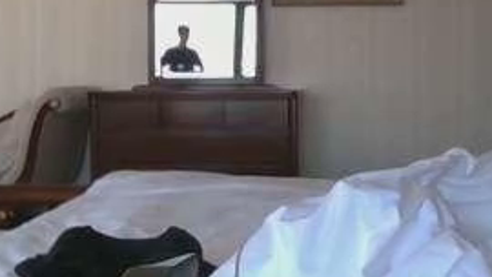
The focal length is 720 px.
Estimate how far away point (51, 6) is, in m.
4.394
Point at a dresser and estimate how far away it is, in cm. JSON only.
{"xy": [225, 130], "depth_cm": 392.1}
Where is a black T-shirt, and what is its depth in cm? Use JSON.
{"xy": [181, 59], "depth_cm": 435.7}
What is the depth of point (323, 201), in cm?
94.1
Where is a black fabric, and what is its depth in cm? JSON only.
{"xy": [88, 259], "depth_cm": 114.5}
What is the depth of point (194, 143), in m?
3.924
